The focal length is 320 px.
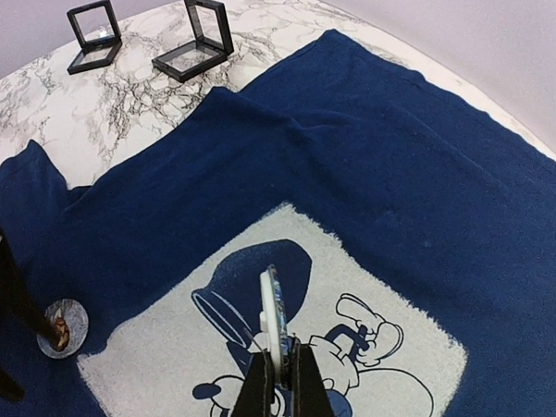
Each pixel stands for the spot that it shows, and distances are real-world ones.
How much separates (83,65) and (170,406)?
16.88 inches

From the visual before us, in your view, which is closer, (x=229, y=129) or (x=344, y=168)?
(x=344, y=168)

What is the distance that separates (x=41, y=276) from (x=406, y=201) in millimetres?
284

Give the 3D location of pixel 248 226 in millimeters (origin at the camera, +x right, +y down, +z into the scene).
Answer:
(-20, 12, 220)

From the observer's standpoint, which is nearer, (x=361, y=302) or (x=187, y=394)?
(x=187, y=394)

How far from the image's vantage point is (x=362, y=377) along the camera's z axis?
0.16 metres

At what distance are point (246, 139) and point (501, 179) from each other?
9.48 inches

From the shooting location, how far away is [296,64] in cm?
34.1

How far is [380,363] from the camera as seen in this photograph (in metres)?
0.17

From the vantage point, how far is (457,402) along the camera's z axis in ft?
0.49

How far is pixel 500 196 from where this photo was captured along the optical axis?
0.780 feet

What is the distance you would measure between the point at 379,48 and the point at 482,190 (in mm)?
253

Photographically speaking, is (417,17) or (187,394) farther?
(417,17)

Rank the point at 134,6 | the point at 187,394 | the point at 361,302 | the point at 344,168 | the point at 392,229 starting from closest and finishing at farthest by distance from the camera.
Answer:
the point at 187,394 → the point at 361,302 → the point at 392,229 → the point at 344,168 → the point at 134,6

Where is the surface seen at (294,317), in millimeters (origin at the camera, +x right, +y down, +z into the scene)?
(10, 66, 184)

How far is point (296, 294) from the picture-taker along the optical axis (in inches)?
7.58

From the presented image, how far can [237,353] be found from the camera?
17.1cm

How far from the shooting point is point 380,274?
20.0cm

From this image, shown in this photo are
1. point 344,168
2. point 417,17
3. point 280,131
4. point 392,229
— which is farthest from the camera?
point 417,17

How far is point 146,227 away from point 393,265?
0.574 ft

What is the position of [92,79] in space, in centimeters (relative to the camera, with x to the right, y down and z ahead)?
(-24.4, -17.0, 34.7)

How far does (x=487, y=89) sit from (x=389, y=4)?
0.20 meters

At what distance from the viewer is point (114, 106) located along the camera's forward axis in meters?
0.31
